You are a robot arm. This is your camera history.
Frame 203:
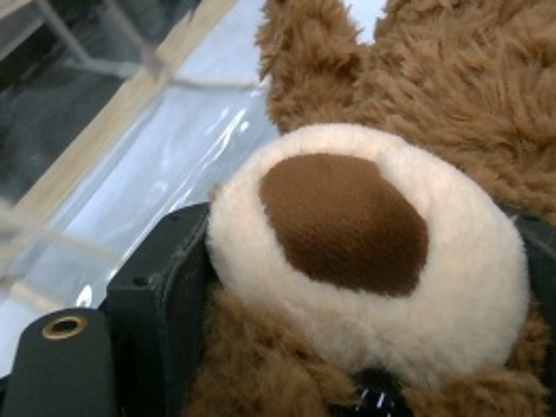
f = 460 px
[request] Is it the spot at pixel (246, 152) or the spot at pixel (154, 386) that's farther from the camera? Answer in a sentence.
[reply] Comparing the spot at pixel (246, 152) with the spot at pixel (154, 386), the object at greater depth is the spot at pixel (246, 152).
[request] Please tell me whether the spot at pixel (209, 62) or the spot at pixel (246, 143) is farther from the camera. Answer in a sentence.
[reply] Of the spot at pixel (209, 62) and the spot at pixel (246, 143), the camera is farther from the spot at pixel (209, 62).
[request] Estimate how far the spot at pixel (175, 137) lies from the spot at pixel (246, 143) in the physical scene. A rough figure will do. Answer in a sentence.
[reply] The Euclidean distance from the spot at pixel (246, 143) to the spot at pixel (175, 137) measures 76mm.
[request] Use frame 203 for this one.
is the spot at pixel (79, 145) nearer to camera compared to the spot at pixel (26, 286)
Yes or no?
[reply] No
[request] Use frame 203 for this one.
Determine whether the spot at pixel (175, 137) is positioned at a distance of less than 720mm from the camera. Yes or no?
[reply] Yes
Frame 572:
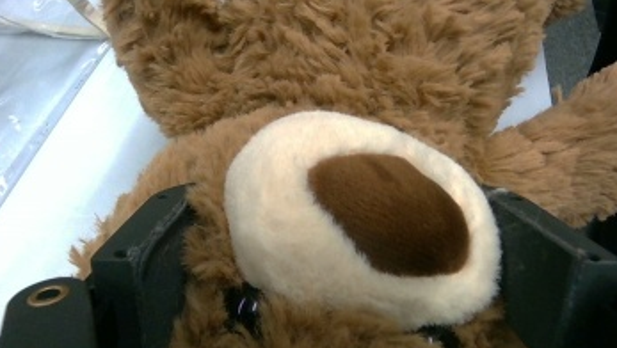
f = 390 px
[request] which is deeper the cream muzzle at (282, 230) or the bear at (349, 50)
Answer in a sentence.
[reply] Comparing the bear at (349, 50) and the cream muzzle at (282, 230), the more distant object is the bear.
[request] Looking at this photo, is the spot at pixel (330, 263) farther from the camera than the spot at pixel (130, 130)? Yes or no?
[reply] No
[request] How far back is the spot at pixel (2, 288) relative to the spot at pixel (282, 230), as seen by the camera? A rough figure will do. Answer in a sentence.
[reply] The spot at pixel (2, 288) sits deeper in the scene than the spot at pixel (282, 230), by 114mm.
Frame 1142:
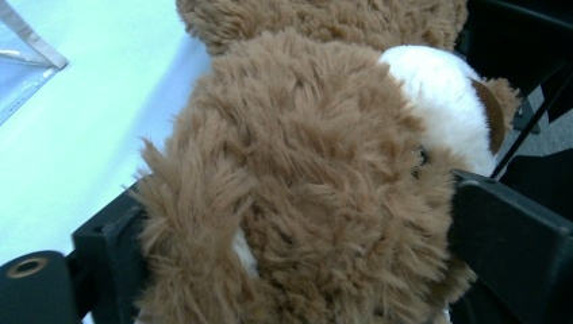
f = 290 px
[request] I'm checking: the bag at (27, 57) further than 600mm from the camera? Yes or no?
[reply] No
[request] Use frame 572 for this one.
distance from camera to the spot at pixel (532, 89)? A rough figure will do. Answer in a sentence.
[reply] The spot at pixel (532, 89) is at a depth of 225mm.
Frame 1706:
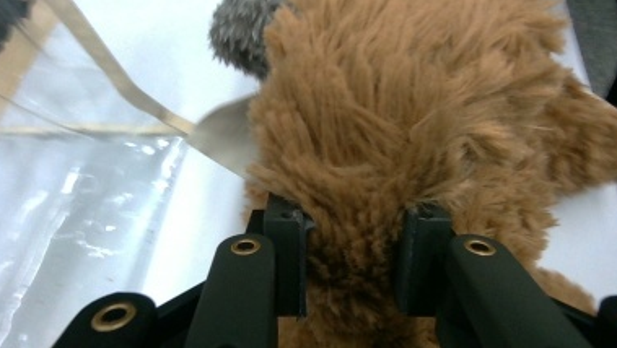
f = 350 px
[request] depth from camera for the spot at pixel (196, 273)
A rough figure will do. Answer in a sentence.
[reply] Measured from the camera, the spot at pixel (196, 273) is 237mm away.
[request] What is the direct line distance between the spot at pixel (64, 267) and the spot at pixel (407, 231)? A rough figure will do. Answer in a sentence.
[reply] The direct distance between the spot at pixel (64, 267) and the spot at pixel (407, 231) works out to 271mm.
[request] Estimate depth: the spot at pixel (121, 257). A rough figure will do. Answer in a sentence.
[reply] From the viewpoint of this photo, the spot at pixel (121, 257) is 251mm away.
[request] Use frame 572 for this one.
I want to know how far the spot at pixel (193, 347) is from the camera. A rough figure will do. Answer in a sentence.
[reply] The photo places the spot at pixel (193, 347) at a depth of 80mm.
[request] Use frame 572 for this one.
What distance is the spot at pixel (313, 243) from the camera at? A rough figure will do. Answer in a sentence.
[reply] Relative to the camera, the spot at pixel (313, 243) sits at a depth of 77mm.
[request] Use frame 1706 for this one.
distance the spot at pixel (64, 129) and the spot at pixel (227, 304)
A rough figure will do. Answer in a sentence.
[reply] distance from the spot at pixel (64, 129) to the spot at pixel (227, 304) is roughly 331mm
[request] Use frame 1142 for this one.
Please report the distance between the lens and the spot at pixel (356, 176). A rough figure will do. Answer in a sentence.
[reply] The spot at pixel (356, 176) has a depth from the camera of 72mm.
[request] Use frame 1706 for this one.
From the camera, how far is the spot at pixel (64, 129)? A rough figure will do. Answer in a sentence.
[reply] Relative to the camera, the spot at pixel (64, 129) sits at a depth of 310mm.
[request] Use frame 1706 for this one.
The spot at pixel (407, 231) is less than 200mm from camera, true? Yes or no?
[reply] Yes
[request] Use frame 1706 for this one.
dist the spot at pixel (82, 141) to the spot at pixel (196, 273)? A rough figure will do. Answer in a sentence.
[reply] The vector from the spot at pixel (82, 141) to the spot at pixel (196, 273) has a length of 169mm.
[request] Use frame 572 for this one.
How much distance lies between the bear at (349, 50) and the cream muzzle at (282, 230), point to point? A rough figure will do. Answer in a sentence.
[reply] The Euclidean distance from the bear at (349, 50) to the cream muzzle at (282, 230) measures 74mm.
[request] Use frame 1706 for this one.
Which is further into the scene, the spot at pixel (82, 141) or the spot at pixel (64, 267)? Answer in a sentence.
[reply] Ranking the spot at pixel (82, 141) and the spot at pixel (64, 267) by depth, the farther comes out as the spot at pixel (82, 141).
